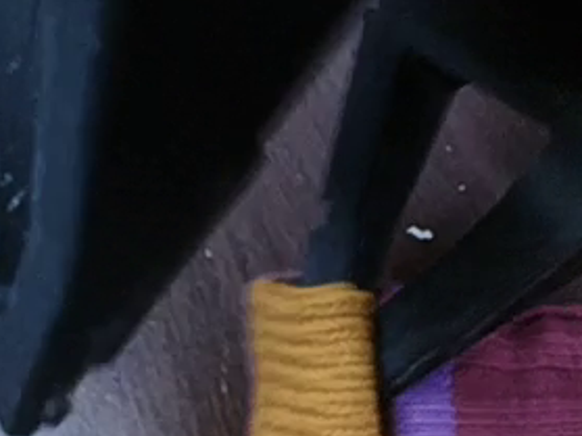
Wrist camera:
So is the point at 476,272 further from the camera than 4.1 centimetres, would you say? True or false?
True.
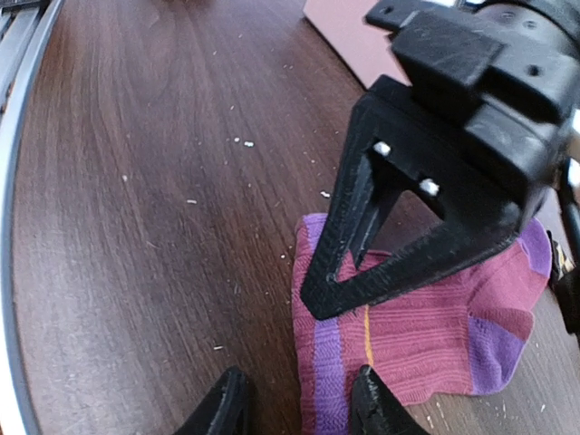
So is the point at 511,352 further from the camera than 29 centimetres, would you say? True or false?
False.
